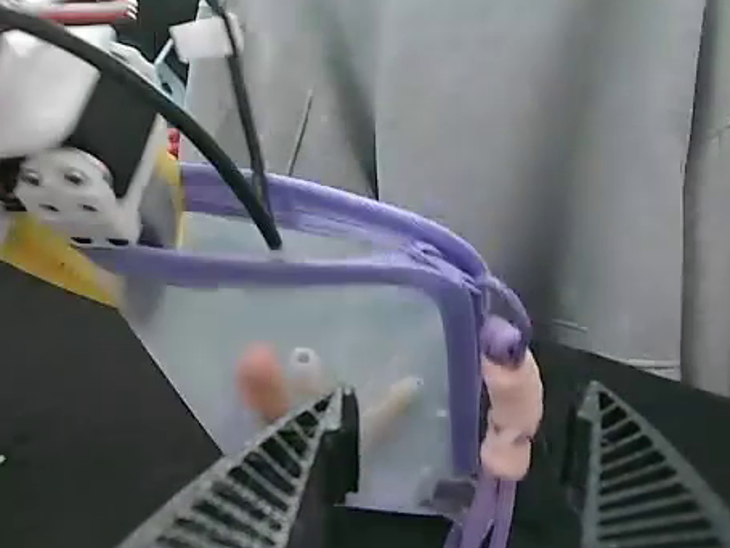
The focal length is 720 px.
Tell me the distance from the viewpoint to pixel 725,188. 0.449 meters
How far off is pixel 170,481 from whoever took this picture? 0.372 meters
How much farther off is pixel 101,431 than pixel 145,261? 0.172 meters
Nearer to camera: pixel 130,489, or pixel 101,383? pixel 130,489
